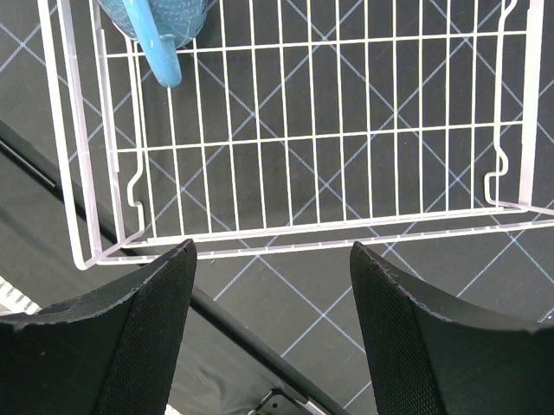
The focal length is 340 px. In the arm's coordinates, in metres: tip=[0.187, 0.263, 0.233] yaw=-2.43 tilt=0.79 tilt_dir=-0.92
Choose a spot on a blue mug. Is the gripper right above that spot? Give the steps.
Blue mug: pixel (164, 25)
Where the gripper would land: (263, 205)
Gap right in the picture: about -0.076 m
Gap up in the picture: about 0.145 m
Picture right, in the arm's axes = (cos(yaw), sin(yaw)) = (cos(-2.43), sin(-2.43)) = (-0.757, -0.653)
Picture up, in the arm's axes = (-sin(yaw), cos(yaw)) = (0.653, -0.757)
Move = gap right * picture right + gap up * picture up = -0.076 * (-0.757, -0.653) + 0.145 * (0.653, -0.757) = (0.152, -0.060) m
Target = tip + move = (0.187, 0.263) + (0.152, -0.060) = (0.339, 0.203) m
Distance to move = sqrt(0.152^2 + (-0.060)^2) = 0.163 m
Lined up (within 0.02 m)? 0.163 >= 0.02, so no
